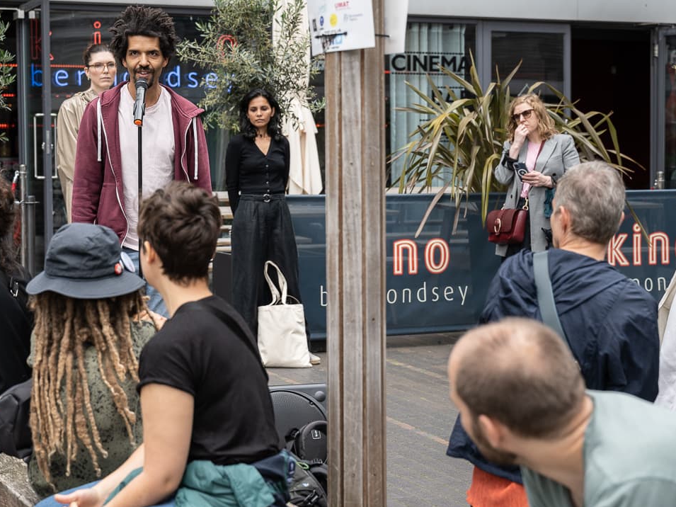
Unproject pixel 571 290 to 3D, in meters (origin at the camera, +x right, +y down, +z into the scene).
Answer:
(0.65, 0.10, 5.84)

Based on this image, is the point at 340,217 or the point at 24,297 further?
the point at 24,297

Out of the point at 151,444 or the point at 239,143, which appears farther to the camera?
the point at 239,143

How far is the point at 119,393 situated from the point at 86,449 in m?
0.24

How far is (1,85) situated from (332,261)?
1164 centimetres

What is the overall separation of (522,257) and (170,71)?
1537 centimetres

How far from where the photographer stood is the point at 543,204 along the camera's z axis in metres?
14.9

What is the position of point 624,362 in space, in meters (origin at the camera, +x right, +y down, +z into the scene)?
(0.79, 0.30, 5.82)

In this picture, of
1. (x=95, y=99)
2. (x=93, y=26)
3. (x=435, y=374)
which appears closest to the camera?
(x=95, y=99)

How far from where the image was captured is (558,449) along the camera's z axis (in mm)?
3500

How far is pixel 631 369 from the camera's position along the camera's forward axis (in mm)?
5841

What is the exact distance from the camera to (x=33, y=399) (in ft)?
19.9

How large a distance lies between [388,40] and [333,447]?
4.12 ft

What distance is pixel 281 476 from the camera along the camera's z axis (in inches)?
214

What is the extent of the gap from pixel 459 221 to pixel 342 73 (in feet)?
35.3

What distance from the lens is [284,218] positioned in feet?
50.1

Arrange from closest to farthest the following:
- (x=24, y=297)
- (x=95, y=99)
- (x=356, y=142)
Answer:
1. (x=356, y=142)
2. (x=24, y=297)
3. (x=95, y=99)

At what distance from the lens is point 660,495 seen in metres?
3.33

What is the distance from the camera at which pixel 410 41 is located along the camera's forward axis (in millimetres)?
23041

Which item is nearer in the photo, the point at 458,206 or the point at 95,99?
the point at 95,99

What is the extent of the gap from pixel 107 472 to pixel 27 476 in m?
0.89

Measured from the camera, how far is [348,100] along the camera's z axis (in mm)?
6269

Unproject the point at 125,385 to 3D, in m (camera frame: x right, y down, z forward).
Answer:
(-0.61, 0.38, 6.04)
